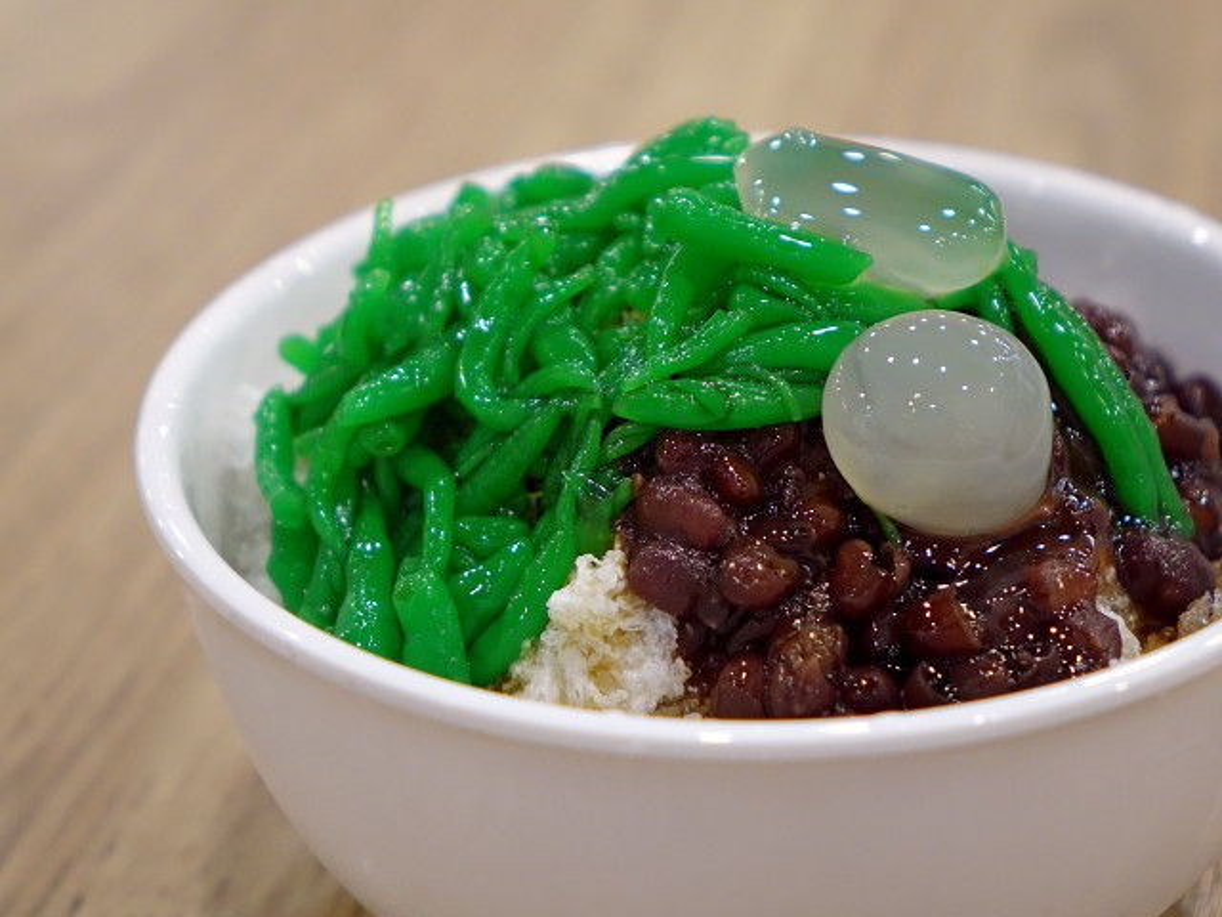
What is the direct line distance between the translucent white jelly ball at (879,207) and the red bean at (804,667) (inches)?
2.3 in.

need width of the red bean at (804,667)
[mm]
8 mm.

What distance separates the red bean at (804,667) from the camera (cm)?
21.6 cm.

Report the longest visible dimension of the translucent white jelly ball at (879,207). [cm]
3.3 cm.

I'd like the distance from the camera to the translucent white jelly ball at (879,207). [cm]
23.8 cm.

